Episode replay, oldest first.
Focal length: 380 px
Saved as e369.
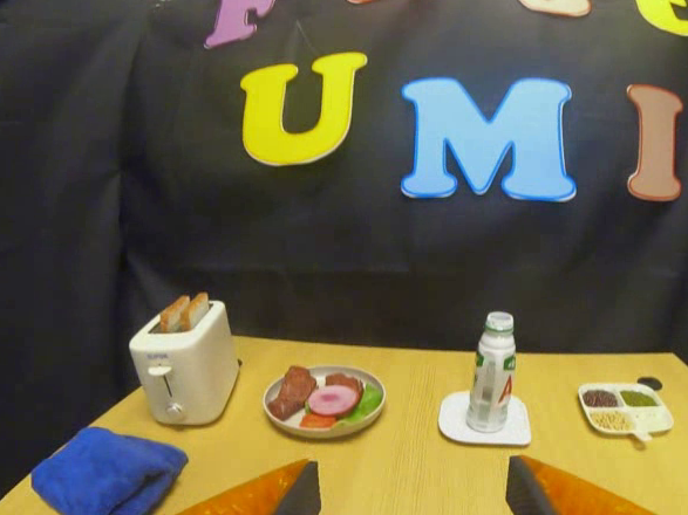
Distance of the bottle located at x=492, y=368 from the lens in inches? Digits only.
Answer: 18.2
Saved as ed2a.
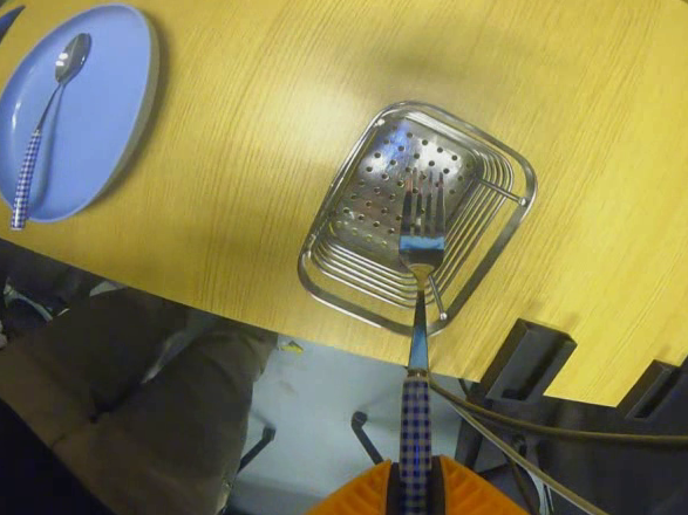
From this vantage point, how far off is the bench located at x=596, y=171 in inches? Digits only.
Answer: 8.9
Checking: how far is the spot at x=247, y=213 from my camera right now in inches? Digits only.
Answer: 10.5
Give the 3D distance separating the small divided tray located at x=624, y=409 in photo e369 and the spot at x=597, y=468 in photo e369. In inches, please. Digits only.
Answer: 6.6
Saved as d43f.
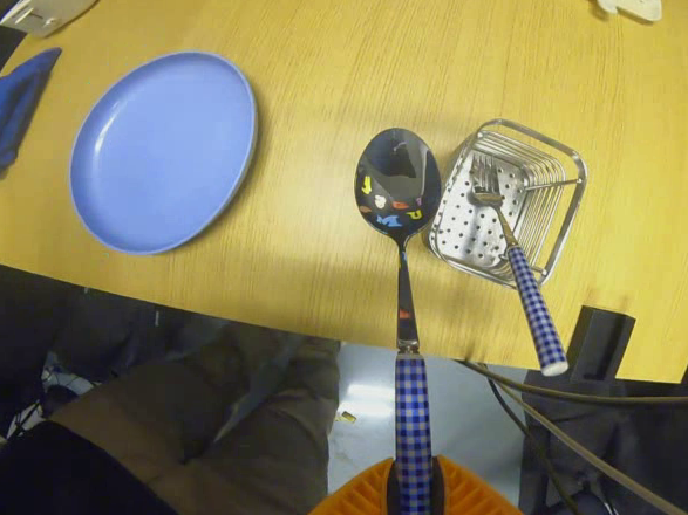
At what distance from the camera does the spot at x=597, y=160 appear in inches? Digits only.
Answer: 11.0
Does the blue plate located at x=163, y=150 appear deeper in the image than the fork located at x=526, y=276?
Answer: yes
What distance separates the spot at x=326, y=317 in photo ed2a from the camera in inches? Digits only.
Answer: 11.6
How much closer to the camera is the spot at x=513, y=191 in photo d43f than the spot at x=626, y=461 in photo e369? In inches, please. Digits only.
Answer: 1.7
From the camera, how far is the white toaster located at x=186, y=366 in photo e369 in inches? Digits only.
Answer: 20.8
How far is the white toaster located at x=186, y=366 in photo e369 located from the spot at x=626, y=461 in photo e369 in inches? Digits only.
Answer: 25.8
